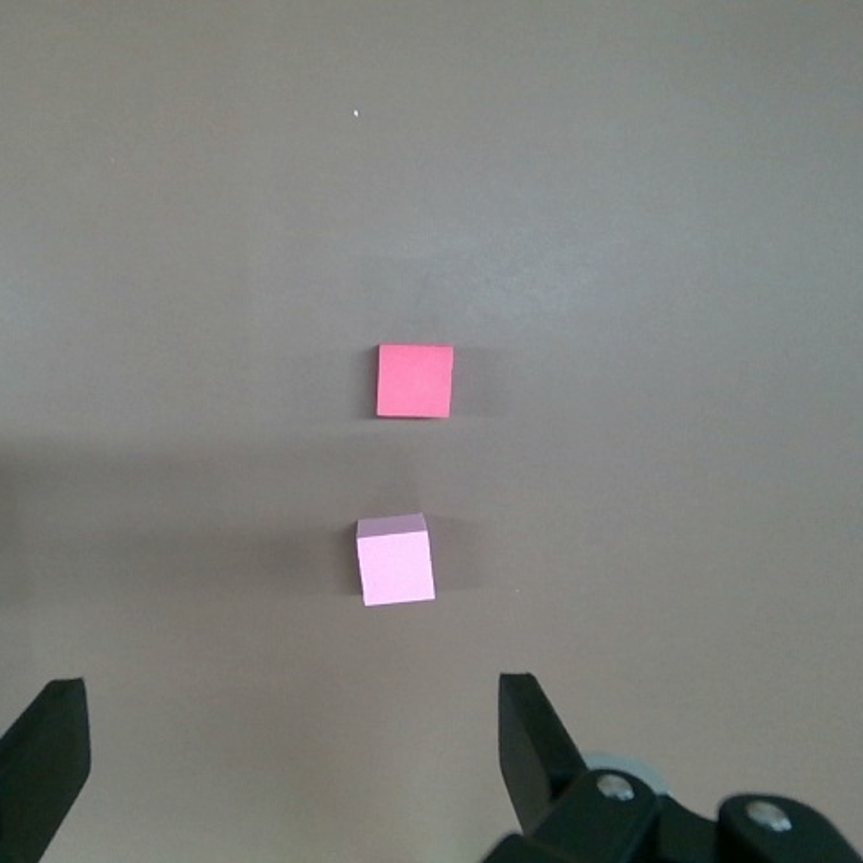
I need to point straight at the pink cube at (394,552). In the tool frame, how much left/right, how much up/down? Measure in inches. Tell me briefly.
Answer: The gripper should go 2.4 in right and 3.5 in down.
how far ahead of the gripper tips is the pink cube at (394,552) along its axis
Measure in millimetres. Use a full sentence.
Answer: Along where the gripper points, the separation between its tips and the pink cube at (394,552) is 416 mm.
